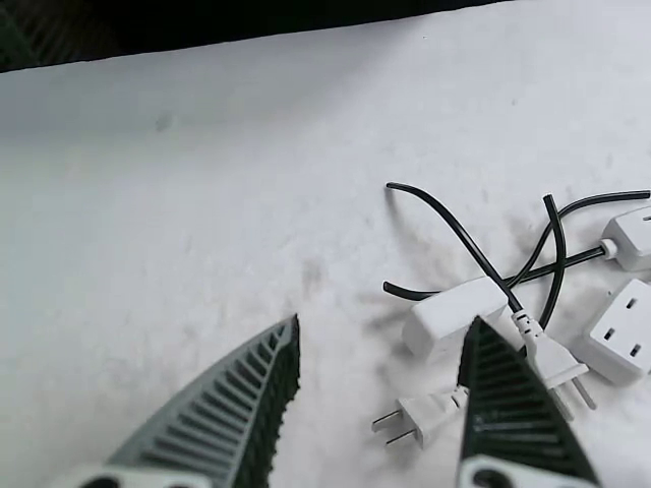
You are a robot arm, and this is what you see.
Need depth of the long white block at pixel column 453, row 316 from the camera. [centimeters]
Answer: ~19.4 centimeters.
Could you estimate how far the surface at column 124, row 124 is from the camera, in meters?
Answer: ~0.316 meters.
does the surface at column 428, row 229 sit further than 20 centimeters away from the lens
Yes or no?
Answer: Yes.
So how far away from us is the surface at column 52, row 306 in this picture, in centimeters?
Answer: ~24.7 centimeters.
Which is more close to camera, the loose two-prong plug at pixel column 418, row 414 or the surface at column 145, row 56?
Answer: The loose two-prong plug at pixel column 418, row 414.
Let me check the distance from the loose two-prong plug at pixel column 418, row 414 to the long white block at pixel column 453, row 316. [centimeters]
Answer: ~4.4 centimeters.
